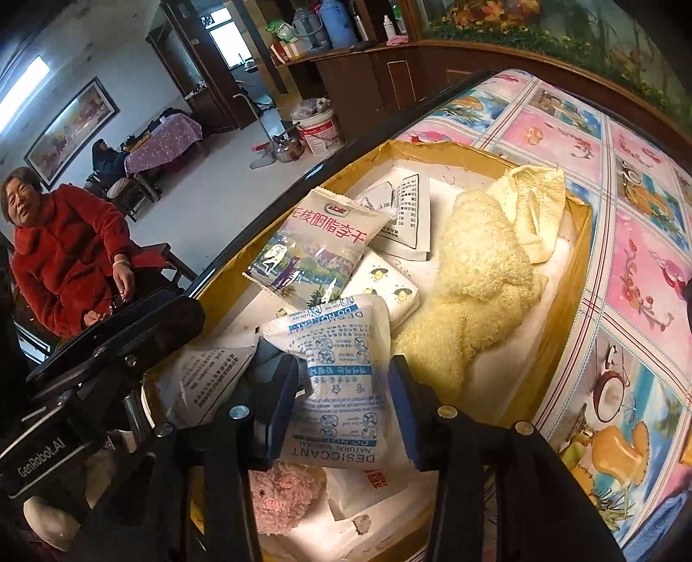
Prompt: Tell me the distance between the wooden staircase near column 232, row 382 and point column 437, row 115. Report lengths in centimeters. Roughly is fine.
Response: Not in the image

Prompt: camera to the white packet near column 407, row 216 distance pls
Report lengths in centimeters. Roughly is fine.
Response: 17

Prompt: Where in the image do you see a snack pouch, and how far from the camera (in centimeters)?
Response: column 320, row 247, 16 cm

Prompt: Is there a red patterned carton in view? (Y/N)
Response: N

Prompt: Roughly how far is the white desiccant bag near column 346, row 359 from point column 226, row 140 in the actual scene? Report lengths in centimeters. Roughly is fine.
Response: 368

